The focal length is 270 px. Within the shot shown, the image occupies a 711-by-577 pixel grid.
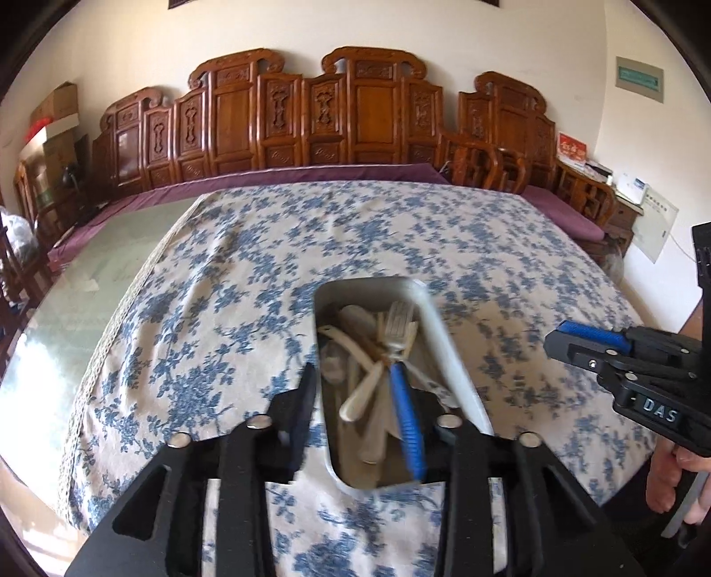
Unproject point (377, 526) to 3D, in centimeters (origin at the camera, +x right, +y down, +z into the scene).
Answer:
(1.7, 17.8, 16.3)

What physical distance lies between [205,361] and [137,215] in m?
0.666

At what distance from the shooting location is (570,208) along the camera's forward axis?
1.036 m

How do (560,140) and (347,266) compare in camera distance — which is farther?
(560,140)

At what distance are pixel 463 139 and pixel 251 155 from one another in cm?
99.8

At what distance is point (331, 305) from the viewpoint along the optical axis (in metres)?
0.305

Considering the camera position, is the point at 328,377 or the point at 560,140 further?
the point at 560,140

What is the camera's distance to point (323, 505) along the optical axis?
175 mm

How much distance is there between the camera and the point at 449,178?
1.113m

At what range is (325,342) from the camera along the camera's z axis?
29.1 centimetres

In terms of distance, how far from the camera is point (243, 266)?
400 mm

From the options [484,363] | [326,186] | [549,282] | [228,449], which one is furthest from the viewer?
[326,186]

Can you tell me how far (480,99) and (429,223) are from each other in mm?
1202

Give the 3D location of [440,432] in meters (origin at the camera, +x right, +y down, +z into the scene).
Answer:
(0.026, 0.039, 0.074)

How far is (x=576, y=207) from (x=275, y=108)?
1678mm

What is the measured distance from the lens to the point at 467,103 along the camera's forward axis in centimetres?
108.1

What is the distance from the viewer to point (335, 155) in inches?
47.15
